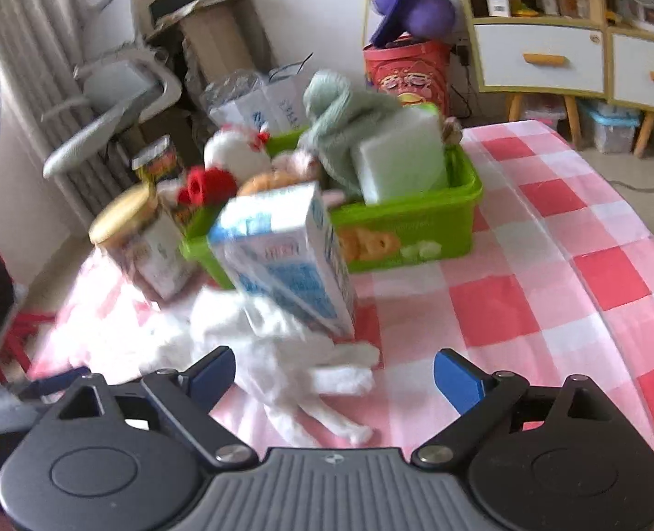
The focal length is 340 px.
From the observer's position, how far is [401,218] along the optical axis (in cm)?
24.1

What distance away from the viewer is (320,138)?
232 mm

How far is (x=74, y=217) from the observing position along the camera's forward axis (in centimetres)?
136.5

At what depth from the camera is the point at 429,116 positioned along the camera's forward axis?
0.236 m

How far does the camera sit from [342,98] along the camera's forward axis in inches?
8.32

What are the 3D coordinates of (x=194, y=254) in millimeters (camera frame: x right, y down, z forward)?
(-113, -10, 278)

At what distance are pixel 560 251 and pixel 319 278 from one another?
0.648 feet

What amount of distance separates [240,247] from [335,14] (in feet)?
4.041

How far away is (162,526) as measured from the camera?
0.114 feet

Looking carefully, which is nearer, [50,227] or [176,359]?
[176,359]

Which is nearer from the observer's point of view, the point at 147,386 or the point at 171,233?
the point at 147,386

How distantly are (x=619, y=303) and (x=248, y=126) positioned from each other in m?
1.119

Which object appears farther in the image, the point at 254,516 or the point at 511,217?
the point at 511,217

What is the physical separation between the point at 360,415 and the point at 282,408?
48 mm

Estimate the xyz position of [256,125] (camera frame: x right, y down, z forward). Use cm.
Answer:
(-23.6, -46.8, 106.8)

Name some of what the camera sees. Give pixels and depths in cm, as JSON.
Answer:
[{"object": "pale foam block", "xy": [401, 156], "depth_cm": 24.1}]

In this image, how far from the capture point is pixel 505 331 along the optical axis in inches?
8.07

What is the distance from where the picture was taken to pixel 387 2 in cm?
76.1
